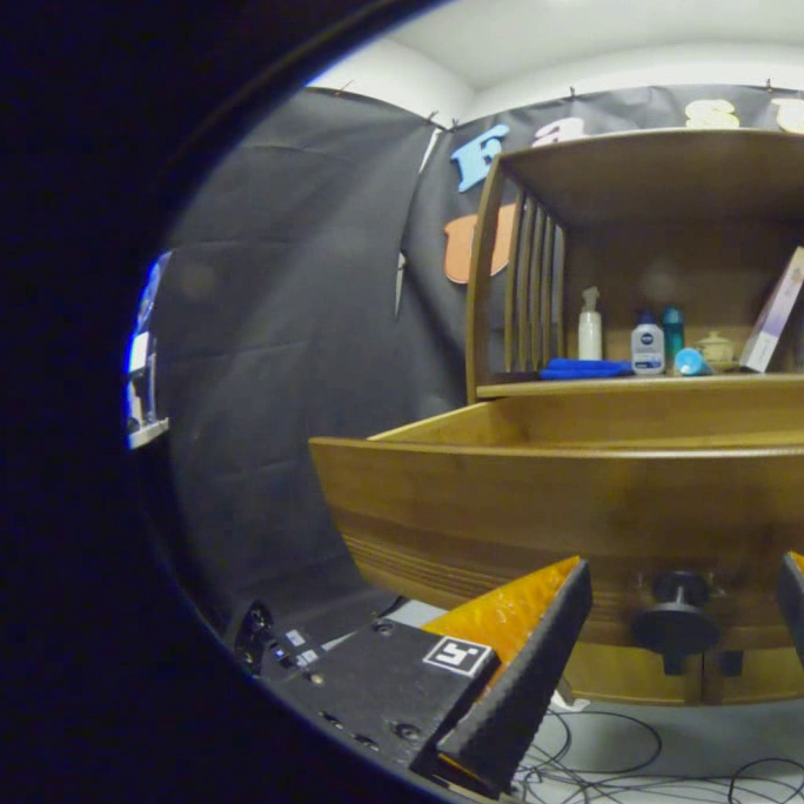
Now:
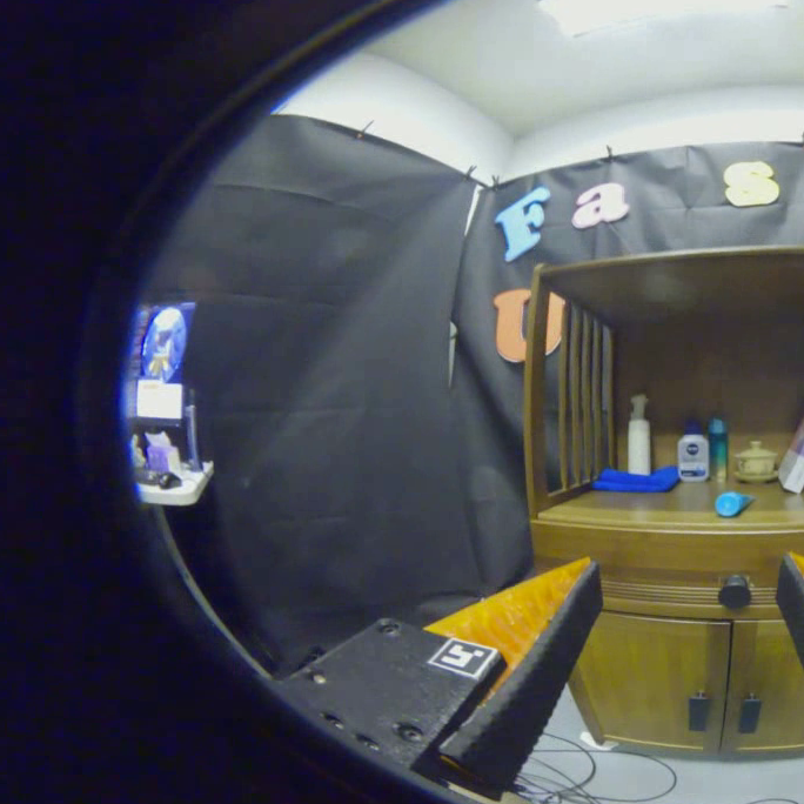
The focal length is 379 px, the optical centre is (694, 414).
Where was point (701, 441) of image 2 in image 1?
[655, 331]
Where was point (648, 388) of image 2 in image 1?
[600, 283]
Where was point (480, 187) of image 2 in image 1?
[439, 130]
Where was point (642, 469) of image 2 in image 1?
[593, 358]
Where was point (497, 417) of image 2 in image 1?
[443, 342]
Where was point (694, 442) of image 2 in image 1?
[648, 332]
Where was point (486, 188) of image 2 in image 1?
[444, 130]
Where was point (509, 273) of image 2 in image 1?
[461, 202]
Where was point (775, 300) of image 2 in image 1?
[732, 191]
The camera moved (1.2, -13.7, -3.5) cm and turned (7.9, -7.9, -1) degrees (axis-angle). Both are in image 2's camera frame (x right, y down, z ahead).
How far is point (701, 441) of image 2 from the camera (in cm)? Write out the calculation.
In image 1: (655, 331)
Lens distortion: too large to triangulate
Estimated depth: about 74.4 cm
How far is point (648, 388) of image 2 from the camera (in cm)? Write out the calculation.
In image 1: (600, 283)
Lens distortion: too large to triangulate
Estimated depth: about 80.7 cm
